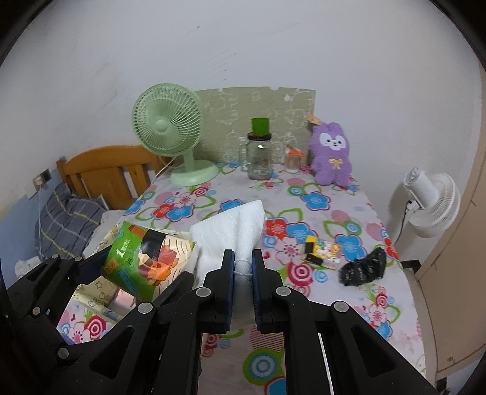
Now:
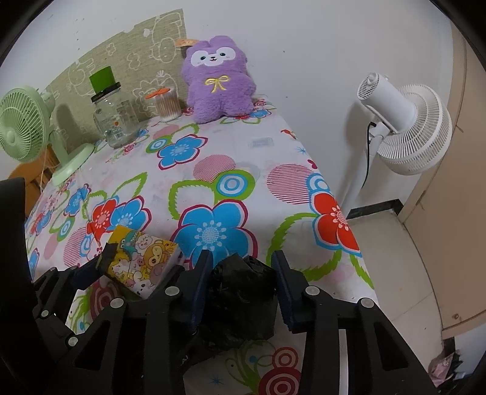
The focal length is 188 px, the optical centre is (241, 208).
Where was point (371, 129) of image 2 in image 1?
[408, 205]
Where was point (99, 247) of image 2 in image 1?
[286, 244]
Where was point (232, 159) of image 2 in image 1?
[347, 214]
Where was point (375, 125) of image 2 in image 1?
[411, 202]
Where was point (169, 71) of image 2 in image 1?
[295, 135]
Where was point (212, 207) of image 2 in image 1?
[347, 236]
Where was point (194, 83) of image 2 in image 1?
[322, 157]
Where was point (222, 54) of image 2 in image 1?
[339, 142]
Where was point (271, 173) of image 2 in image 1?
[366, 226]
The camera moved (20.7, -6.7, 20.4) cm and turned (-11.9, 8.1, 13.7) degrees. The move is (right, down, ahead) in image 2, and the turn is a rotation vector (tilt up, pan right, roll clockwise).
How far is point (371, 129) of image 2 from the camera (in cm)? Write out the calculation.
In image 1: (408, 205)
Lens distortion: too large to triangulate
Estimated depth ≈ 36.6 cm
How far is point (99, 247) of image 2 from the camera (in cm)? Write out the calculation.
In image 1: (286, 244)
Lens distortion: too large to triangulate
Estimated depth ≈ 17.0 cm
